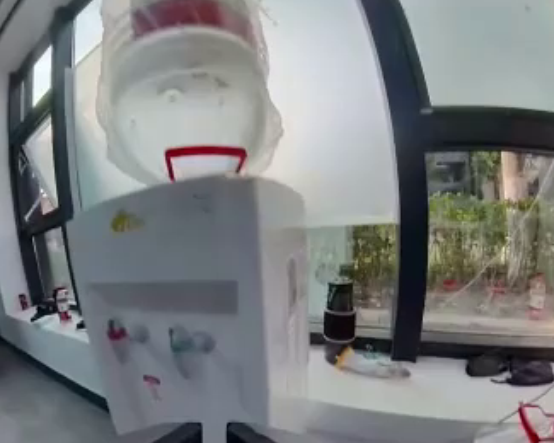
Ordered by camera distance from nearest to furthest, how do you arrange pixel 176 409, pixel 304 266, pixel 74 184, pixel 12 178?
pixel 176 409 < pixel 304 266 < pixel 74 184 < pixel 12 178

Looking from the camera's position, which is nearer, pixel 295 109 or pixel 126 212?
pixel 126 212

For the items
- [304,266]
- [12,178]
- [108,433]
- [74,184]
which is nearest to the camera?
[304,266]

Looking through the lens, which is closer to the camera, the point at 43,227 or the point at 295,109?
the point at 295,109

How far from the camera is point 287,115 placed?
0.935 metres

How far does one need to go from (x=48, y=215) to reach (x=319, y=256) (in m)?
1.808

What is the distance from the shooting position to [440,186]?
0.793 meters

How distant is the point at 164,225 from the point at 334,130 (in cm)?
75.4

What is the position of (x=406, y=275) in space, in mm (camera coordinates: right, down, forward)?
(366, 132, 708)

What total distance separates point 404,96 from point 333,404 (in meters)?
0.820

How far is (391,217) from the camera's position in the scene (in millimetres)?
815

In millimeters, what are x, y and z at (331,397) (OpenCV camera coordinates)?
(151, 404, 527)

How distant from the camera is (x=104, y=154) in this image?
4.131 feet

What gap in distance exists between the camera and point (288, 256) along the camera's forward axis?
329 millimetres

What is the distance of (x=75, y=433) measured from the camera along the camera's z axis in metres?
0.609

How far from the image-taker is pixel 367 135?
84.2 centimetres

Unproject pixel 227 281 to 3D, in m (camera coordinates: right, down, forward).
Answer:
(-0.047, 0.058, 0.245)

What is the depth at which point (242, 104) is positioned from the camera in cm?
36.4

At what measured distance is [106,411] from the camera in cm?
78.8

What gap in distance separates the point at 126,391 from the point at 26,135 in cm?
241.9

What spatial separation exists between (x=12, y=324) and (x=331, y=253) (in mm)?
2289

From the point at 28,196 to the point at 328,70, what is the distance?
2375 mm

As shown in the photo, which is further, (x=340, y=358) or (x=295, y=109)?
(x=295, y=109)
